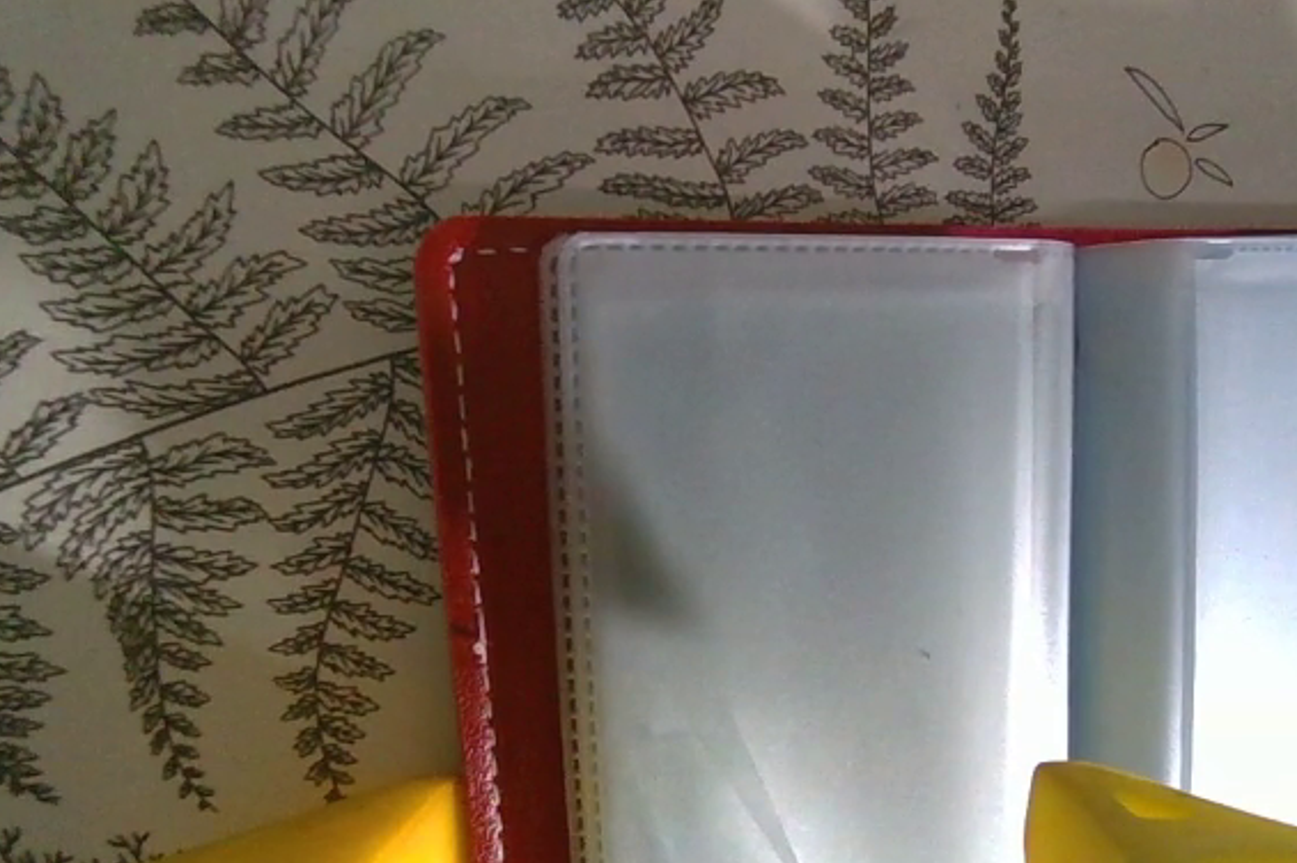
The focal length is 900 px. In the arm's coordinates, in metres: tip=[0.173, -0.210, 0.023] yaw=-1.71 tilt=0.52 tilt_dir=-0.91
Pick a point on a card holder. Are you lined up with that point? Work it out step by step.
Card holder: pixel (811, 430)
Where the gripper would land: (751, 813)
Gap right in the picture ≈ 0.006 m
Gap up in the picture ≈ 0.040 m
Picture right, in the arm's axes = (cos(yaw), sin(yaw)) = (cos(-1.71), sin(-1.71)) = (-0.139, -0.990)
Picture up, in the arm's axes = (-sin(yaw), cos(yaw)) = (0.990, -0.139)
Move = gap right × picture right + gap up × picture up = 0.006 × (-0.139, -0.990) + 0.040 × (0.990, -0.139) = (0.039, -0.011) m
Goal = tip + move = (0.173, -0.210) + (0.039, -0.011) = (0.212, -0.221) m
Distance to move = √(0.039² + (-0.011)²) = 0.041 m
Lined up (within 0.02 m)? 0.041 ≥ 0.02, so no
